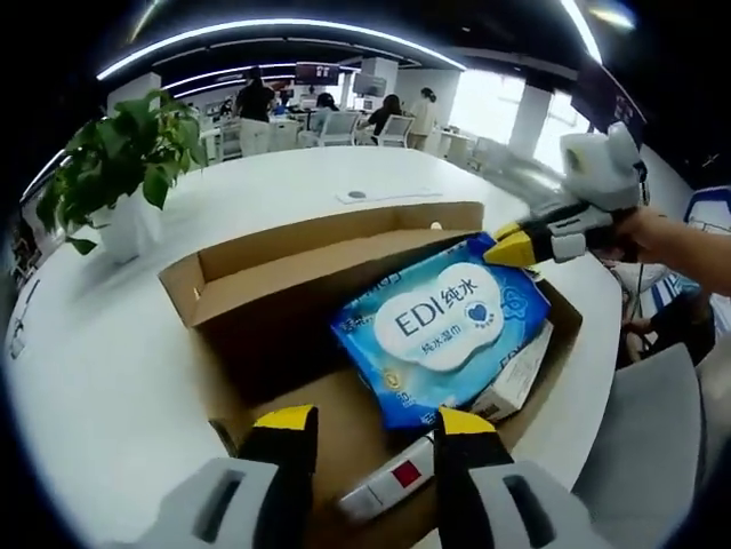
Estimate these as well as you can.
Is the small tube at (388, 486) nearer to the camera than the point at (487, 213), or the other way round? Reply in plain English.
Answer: I'd say the small tube at (388, 486).
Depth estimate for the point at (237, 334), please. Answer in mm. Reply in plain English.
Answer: Somewhere near 138 mm.
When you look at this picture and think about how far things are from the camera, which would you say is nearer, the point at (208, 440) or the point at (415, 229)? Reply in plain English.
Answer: the point at (208, 440)
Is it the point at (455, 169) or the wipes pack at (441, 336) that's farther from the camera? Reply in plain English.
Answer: The point at (455, 169) is the farther one.
